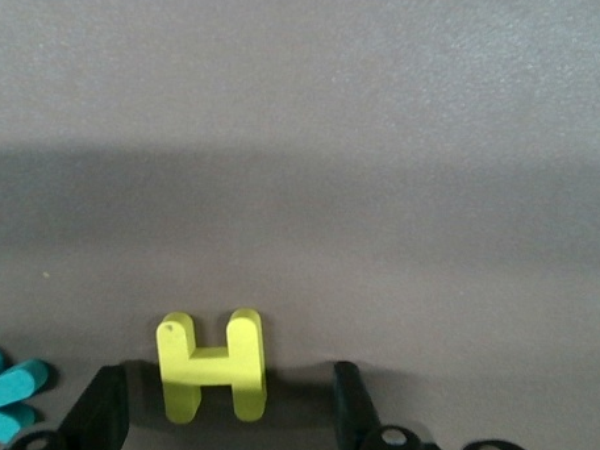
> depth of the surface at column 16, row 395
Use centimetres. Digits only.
14.8
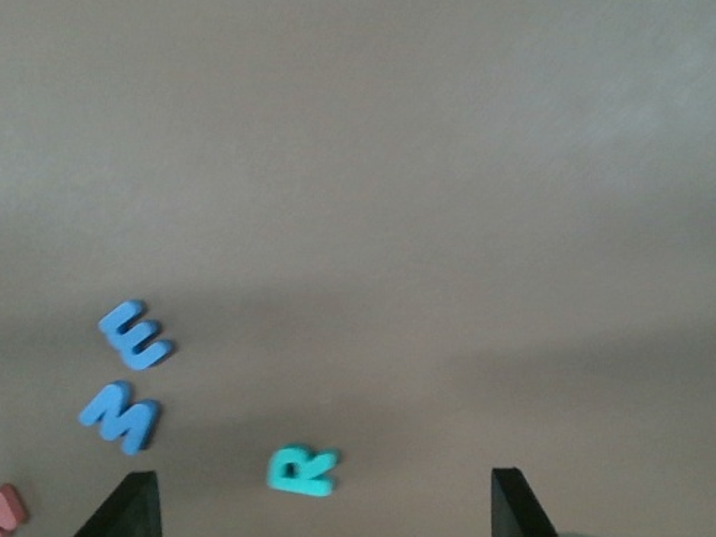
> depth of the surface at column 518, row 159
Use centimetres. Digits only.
29.3
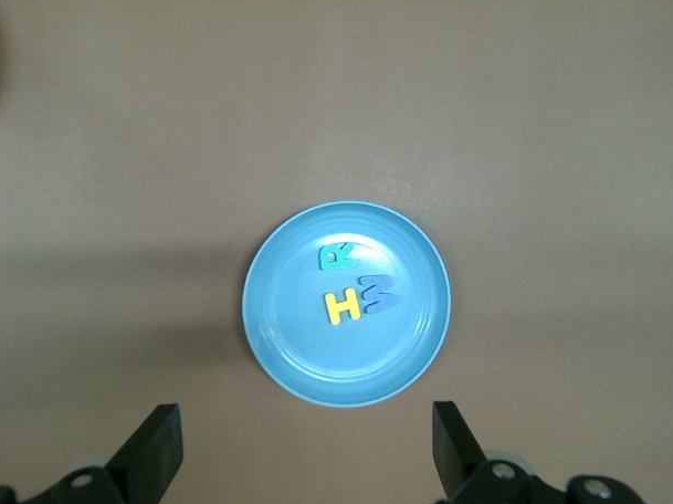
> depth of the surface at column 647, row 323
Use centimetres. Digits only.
46.2
